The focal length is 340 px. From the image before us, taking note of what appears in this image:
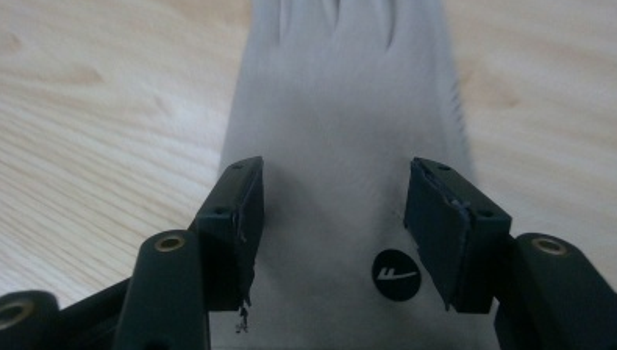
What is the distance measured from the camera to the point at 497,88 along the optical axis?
0.141 meters

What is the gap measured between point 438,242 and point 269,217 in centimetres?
5.1

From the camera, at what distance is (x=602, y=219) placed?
11.7cm

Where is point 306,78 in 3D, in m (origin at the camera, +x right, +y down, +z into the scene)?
(-0.001, -0.037, 0.131)

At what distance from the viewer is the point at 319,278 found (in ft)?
0.332

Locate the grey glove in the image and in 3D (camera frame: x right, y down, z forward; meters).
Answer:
[339, 83], at (0.012, -0.035, 0.130)

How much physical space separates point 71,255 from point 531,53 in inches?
7.82

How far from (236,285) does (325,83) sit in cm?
8.5

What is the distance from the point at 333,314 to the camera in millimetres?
99

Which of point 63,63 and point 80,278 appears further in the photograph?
point 63,63

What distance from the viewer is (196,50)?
0.496ft

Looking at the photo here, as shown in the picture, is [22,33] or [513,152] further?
[22,33]

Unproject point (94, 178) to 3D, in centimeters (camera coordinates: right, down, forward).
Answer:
(-8.0, 0.1, 12.5)

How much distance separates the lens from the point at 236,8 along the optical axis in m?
0.162

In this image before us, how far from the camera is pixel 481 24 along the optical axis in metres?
0.156

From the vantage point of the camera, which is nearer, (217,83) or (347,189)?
(347,189)

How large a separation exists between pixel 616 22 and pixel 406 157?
0.424 ft

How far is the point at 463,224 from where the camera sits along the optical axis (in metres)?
0.070
